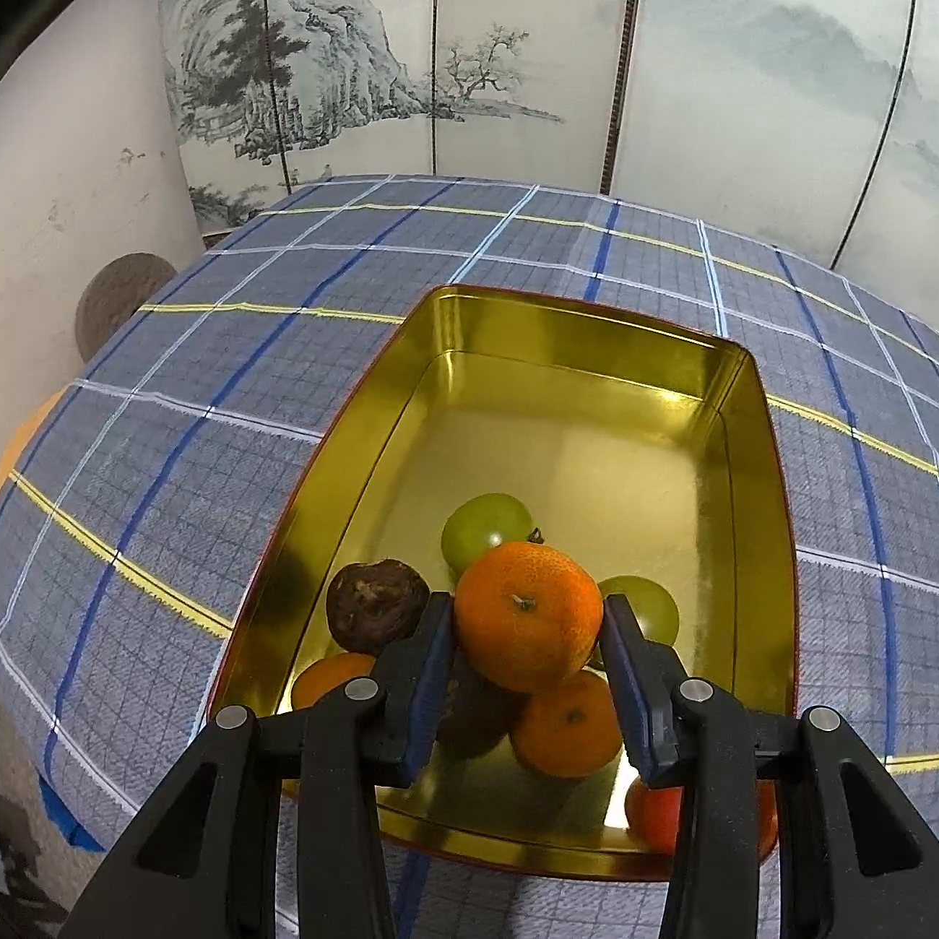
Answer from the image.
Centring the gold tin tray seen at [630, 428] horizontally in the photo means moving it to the left.
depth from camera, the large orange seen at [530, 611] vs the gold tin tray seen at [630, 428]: closer
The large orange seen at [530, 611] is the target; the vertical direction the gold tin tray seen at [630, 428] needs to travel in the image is down.
